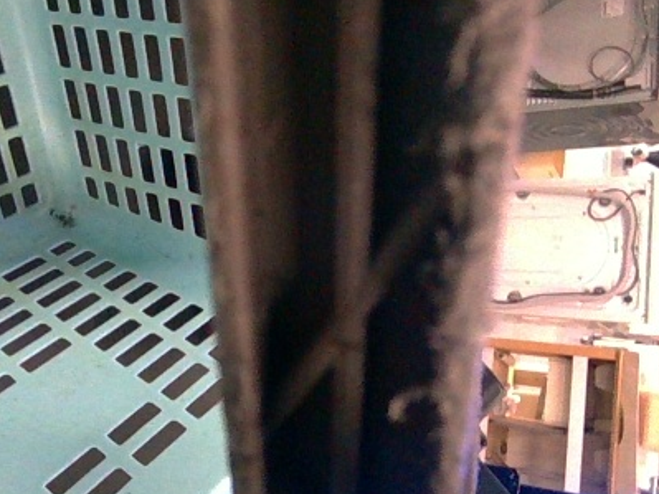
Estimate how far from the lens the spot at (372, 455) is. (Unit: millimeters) 56 millimeters
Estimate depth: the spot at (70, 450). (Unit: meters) 0.134 meters
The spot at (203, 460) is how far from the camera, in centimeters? 13.3 centimeters
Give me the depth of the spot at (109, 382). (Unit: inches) 5.9 inches
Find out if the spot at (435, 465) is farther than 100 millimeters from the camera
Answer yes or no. no
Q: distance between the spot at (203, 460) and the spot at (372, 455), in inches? 3.4 inches
